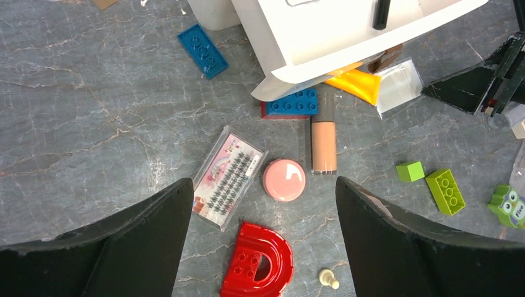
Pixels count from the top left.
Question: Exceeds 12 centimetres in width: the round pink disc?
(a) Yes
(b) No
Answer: b

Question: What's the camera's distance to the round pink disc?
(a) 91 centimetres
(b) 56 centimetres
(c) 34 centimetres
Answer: c

